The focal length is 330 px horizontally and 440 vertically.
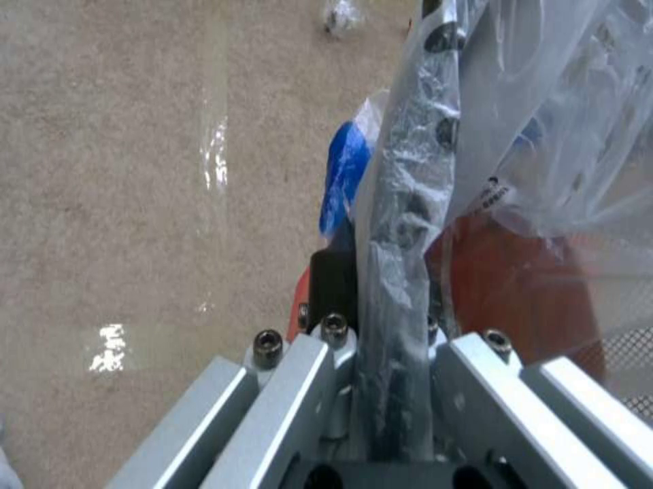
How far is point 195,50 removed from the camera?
1.971ft

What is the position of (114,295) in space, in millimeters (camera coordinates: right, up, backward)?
(-265, -46, -411)

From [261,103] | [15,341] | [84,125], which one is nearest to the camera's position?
[15,341]

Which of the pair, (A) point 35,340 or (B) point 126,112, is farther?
(B) point 126,112

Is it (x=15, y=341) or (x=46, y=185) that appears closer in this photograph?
(x=15, y=341)

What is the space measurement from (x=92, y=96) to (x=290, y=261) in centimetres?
35.6

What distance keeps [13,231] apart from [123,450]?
0.247 m

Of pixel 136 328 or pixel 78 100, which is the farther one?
pixel 78 100

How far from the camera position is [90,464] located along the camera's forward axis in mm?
344

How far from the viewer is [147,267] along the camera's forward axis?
43.5cm

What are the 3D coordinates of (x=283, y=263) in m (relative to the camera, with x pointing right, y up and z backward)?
(-0.065, -0.021, -0.499)

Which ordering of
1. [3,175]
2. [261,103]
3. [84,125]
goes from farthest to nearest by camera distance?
[261,103]
[84,125]
[3,175]

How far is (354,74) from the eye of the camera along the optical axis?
717mm

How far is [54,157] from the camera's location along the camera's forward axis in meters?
0.449

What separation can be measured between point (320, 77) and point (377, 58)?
0.168 m

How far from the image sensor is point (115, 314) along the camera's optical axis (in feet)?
1.320

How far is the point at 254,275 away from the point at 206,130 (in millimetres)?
209

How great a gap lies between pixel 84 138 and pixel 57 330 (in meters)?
0.216

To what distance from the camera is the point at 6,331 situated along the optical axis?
362 mm

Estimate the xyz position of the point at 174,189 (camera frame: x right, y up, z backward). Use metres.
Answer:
(-0.225, 0.061, -0.487)

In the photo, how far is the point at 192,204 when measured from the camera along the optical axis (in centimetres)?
48.8

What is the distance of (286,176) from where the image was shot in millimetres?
560

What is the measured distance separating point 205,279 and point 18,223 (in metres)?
0.227
